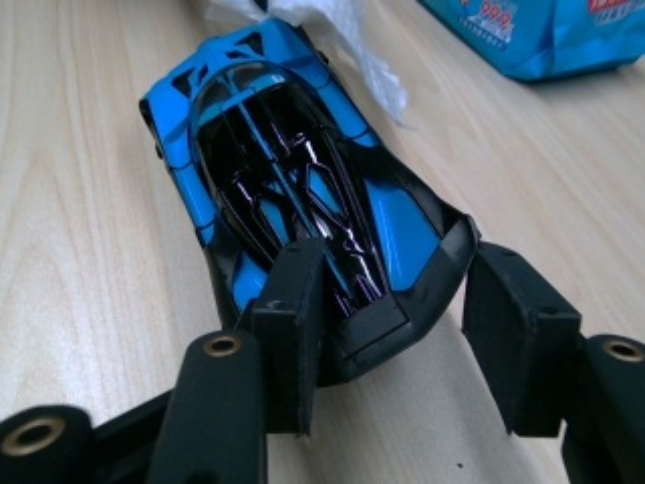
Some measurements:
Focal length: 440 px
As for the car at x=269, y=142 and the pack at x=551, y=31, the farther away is the pack.
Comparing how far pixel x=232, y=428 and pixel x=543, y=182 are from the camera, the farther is pixel x=543, y=182.
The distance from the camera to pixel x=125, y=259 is 14.7 centimetres.
